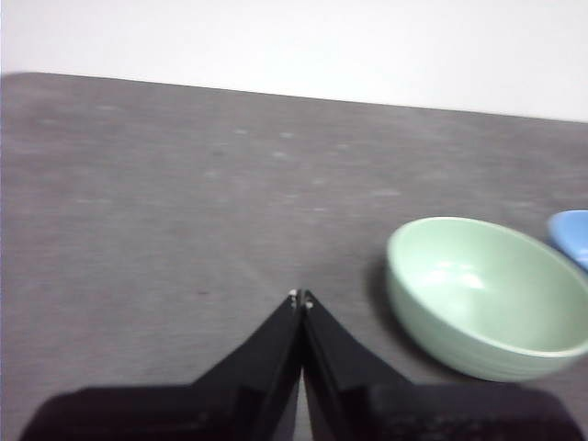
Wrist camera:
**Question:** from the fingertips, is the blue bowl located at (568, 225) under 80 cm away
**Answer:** yes

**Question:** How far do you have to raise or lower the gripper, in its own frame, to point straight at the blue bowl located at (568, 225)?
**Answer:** 6.6 cm down

